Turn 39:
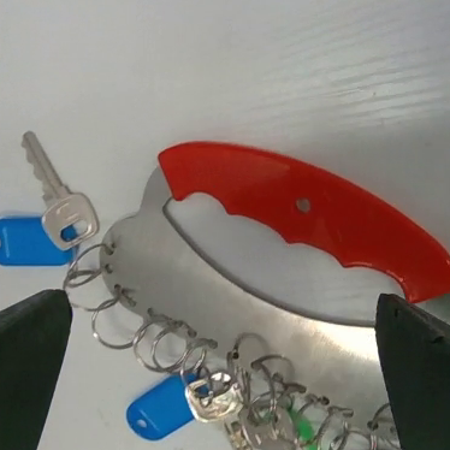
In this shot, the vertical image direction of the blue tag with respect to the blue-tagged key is down.
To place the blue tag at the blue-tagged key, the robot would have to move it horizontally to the left in the image.
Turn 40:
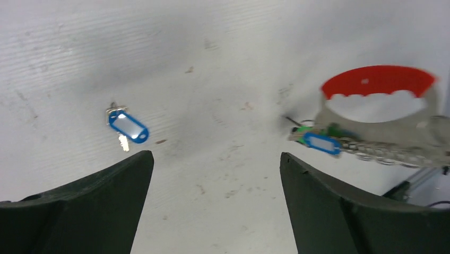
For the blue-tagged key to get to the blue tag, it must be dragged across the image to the left.
